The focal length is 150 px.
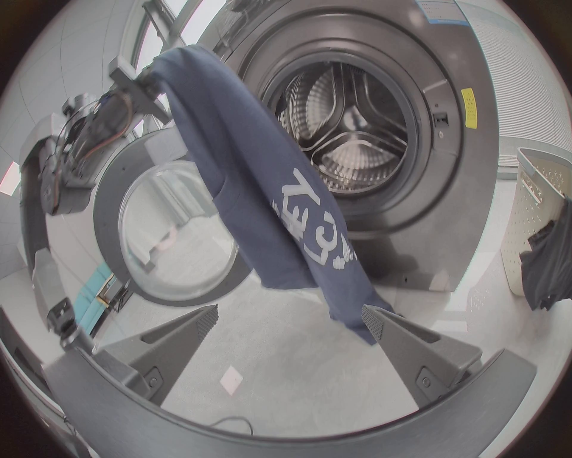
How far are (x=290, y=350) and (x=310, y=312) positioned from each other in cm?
15.0

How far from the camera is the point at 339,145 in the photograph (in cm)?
51.2

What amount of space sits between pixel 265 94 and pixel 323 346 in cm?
65.2

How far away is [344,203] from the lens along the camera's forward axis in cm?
35.4

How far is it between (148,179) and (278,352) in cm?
61.7

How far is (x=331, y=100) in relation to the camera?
0.402m

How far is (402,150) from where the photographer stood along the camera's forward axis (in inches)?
15.53

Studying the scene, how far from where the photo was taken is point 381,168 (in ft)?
1.544

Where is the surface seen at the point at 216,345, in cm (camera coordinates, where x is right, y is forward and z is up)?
(-30.3, 53.8, -50.9)

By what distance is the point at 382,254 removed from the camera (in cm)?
35.3

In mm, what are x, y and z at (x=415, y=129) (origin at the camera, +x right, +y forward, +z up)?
(187, 158, 143)

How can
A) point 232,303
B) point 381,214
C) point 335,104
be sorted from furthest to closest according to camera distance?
point 232,303, point 335,104, point 381,214

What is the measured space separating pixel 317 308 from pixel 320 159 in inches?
22.69

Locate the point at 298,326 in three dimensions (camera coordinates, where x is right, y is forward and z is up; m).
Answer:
(0.043, 0.482, -0.342)

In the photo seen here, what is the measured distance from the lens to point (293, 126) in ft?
1.796

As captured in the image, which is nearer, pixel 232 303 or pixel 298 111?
pixel 298 111

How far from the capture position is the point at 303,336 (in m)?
0.446

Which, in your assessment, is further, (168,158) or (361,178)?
(361,178)

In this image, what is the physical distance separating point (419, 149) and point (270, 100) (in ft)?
0.894

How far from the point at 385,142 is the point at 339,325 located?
603 millimetres

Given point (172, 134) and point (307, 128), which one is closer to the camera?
point (172, 134)

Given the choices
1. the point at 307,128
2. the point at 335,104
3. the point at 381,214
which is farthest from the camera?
the point at 307,128

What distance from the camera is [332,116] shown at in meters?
0.436
